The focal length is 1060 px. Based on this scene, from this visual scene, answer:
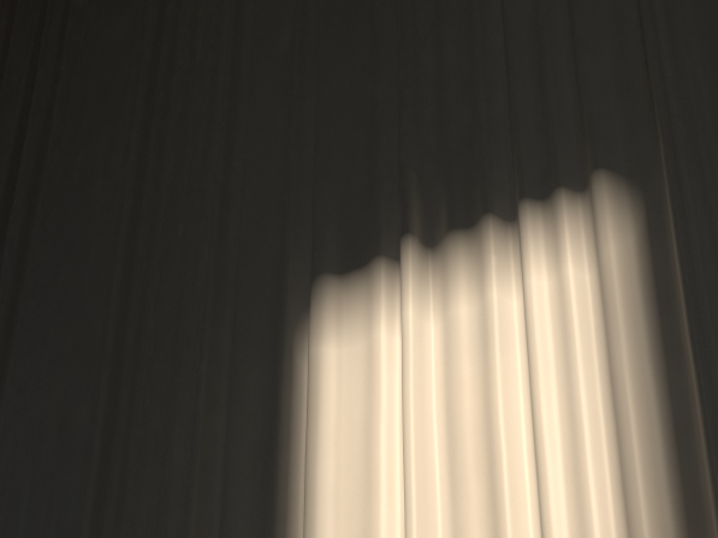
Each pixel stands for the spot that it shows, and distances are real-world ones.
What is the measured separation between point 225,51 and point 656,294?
12.8ft

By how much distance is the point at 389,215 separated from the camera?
5682 millimetres

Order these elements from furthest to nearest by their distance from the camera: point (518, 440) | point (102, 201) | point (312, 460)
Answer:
1. point (102, 201)
2. point (312, 460)
3. point (518, 440)

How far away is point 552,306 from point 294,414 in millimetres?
1481

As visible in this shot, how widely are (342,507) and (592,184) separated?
75.0 inches

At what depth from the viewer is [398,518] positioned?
4745 millimetres

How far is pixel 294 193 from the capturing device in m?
6.18

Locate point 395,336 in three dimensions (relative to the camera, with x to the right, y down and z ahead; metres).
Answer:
(0.18, 0.34, 5.29)

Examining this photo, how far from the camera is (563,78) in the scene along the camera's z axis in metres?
5.44

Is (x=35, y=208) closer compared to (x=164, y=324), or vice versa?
(x=164, y=324)

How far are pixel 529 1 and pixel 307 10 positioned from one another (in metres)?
1.70

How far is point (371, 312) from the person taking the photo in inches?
212

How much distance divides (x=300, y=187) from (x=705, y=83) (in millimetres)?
2337

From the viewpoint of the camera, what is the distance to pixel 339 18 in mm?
6724

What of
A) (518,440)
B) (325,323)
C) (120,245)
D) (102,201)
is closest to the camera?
(518,440)

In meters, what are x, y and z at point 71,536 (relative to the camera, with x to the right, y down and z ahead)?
(-1.65, 1.52, 5.96)

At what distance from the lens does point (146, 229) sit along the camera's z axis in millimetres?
6863

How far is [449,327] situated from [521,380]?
0.49 m

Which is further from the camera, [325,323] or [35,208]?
[35,208]

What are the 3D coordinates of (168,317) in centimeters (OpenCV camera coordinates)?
(-113, 30, 639)

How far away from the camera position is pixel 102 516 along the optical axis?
5904mm

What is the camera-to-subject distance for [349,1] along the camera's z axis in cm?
677
